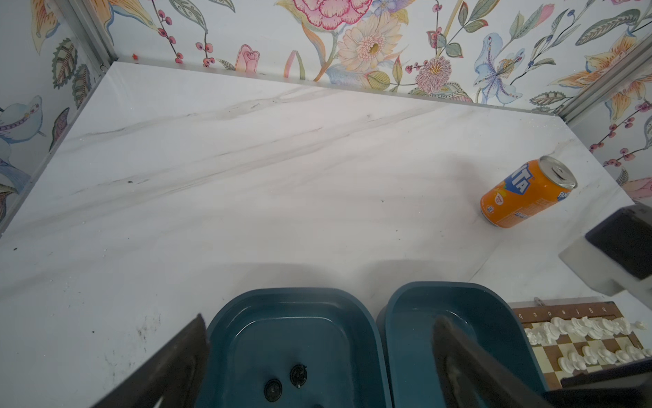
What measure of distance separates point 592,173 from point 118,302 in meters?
0.928

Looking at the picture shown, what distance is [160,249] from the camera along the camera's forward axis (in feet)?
0.950

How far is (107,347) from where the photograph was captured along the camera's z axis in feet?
0.771

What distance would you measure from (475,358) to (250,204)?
1.045 ft

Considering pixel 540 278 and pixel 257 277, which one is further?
pixel 540 278

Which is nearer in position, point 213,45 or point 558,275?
point 558,275

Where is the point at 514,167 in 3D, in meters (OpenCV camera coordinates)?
(0.411, -0.076, 0.517)

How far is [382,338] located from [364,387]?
54mm

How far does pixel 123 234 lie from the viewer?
0.949ft

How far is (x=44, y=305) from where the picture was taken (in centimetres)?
24.0

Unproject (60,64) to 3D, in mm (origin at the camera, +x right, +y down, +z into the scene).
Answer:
(-453, -222, 379)

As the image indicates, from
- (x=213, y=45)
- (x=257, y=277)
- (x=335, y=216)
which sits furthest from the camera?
(x=213, y=45)

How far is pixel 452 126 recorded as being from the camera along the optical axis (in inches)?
21.62

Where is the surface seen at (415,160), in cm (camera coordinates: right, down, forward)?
(17.7, -8.1, 46.5)

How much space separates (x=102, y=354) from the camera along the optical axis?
0.232 m

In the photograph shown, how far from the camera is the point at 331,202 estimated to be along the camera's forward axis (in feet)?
1.234

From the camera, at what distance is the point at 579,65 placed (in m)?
0.609

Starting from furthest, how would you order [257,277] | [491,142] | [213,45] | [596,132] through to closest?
[596,132]
[491,142]
[213,45]
[257,277]

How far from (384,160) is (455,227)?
0.164 metres

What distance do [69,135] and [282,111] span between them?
33.0cm

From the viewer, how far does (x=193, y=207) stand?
1.064 ft

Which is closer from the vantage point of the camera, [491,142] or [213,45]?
[213,45]

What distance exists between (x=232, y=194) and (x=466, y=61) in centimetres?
62.3
